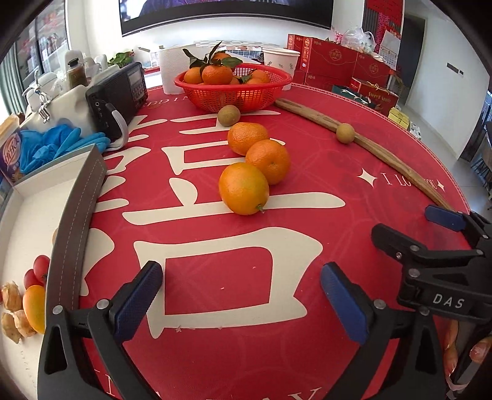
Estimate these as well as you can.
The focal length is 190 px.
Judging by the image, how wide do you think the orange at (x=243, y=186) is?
3.2 cm

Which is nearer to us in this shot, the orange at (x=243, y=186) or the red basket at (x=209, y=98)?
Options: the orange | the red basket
the orange

